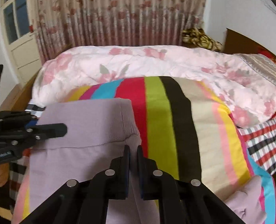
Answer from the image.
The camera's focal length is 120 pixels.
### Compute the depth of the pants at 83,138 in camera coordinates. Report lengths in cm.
13.4

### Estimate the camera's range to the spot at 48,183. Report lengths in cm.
10.3

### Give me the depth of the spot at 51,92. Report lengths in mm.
477

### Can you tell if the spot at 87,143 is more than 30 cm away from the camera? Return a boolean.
false

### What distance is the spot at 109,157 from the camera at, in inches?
5.0

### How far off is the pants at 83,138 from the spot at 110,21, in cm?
163.4

